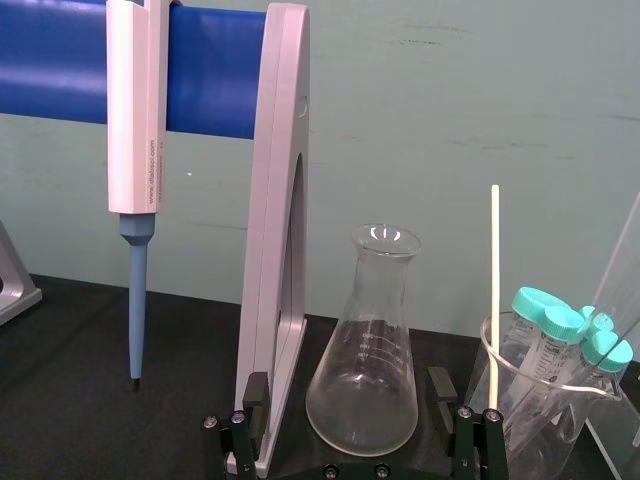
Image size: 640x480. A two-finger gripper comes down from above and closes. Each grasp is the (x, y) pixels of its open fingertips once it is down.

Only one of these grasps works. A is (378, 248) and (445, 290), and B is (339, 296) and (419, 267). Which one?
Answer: B

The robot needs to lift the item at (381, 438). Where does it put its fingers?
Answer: [[327, 273], [420, 304]]

